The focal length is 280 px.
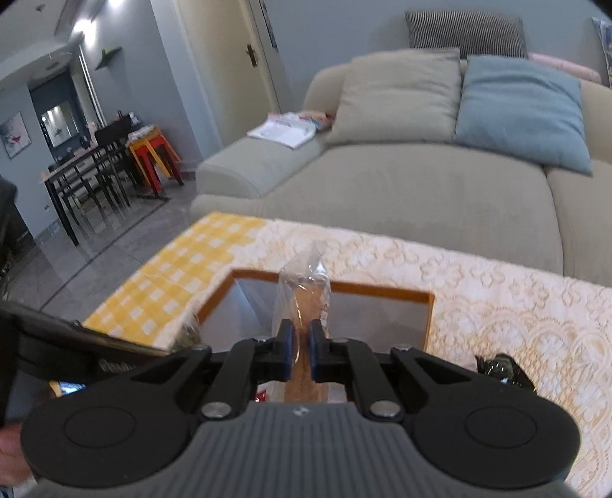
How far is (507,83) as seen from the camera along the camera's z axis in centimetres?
59.9

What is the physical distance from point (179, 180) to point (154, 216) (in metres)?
0.461

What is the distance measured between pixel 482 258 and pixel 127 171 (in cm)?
322.8

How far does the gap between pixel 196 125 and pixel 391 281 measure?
2.173 meters

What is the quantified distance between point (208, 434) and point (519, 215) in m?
0.591

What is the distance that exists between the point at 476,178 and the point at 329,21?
107.8 centimetres

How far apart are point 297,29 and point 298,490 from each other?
5.272ft

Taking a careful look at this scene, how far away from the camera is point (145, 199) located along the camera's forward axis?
2.395 meters

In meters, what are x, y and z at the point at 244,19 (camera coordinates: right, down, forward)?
(-0.582, -2.231, 2.086)

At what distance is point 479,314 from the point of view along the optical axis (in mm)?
307

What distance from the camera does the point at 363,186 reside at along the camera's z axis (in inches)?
24.96

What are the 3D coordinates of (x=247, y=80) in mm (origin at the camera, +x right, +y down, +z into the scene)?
(-548, -1604, 2368)

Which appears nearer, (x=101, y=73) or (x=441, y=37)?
(x=441, y=37)

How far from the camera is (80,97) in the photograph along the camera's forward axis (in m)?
2.826

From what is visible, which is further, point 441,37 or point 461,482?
point 441,37

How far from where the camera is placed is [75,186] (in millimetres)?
2466

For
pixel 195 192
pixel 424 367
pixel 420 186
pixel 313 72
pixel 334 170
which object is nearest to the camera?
pixel 424 367

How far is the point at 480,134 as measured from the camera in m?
0.631

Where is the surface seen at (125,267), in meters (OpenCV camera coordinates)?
(-1.089, 0.104, 1.493)

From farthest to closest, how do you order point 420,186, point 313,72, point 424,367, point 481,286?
point 313,72
point 420,186
point 481,286
point 424,367

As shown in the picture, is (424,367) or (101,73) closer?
(424,367)

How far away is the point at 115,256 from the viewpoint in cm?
164.9

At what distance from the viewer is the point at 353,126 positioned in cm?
84.3
